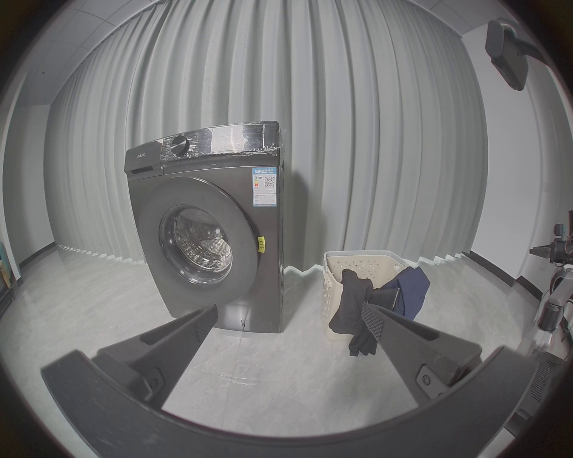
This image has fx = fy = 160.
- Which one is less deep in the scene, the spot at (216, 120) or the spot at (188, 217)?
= spot at (188, 217)
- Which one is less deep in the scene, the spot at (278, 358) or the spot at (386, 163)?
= spot at (278, 358)
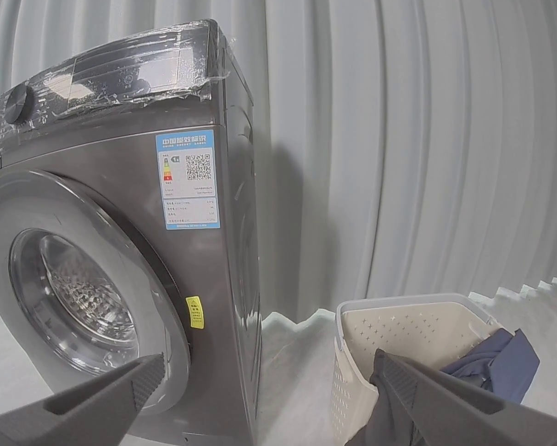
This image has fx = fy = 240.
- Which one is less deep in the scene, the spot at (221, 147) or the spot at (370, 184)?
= spot at (221, 147)
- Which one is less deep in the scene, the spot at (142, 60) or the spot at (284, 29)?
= spot at (142, 60)
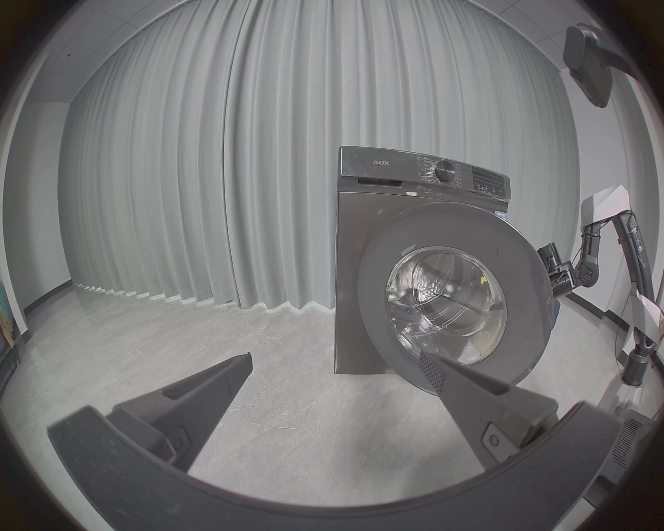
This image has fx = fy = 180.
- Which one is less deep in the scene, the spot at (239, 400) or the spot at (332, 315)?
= spot at (239, 400)
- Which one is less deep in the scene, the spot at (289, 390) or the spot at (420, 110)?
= spot at (289, 390)
